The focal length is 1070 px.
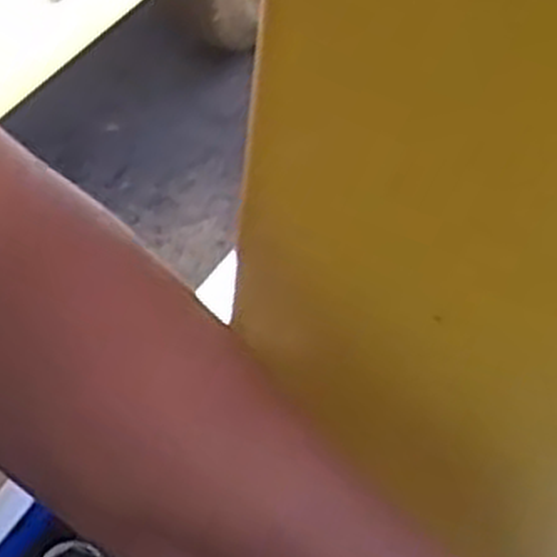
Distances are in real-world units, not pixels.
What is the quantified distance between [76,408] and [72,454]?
0.054ft

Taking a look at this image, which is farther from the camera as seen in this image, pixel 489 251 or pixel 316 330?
pixel 316 330

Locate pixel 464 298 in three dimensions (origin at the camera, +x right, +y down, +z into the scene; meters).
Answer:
(0.071, 0.008, 0.418)

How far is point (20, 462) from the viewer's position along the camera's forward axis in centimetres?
32.6

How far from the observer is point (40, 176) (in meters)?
0.321

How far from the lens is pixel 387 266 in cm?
43.2

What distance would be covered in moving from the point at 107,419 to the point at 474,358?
170 millimetres

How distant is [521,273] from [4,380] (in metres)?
0.197

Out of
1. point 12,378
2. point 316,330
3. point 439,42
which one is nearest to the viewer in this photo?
point 12,378

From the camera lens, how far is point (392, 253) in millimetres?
430

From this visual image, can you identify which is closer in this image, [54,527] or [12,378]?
[12,378]

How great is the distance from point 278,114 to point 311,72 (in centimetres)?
2.3

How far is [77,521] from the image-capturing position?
33.7 centimetres

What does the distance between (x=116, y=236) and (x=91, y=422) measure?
0.059 m

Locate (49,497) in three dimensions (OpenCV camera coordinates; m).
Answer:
(-0.072, 0.069, 0.332)

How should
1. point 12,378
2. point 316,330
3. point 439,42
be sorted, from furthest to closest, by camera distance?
1. point 316,330
2. point 439,42
3. point 12,378

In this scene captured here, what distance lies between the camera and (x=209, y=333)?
1.115 ft

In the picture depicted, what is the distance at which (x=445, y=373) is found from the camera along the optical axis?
0.433 metres

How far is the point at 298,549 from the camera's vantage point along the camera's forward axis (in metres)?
0.329

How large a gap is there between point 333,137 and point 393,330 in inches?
3.21

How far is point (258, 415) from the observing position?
33.4 cm

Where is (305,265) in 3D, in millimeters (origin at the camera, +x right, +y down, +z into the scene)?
(11, -6, 453)
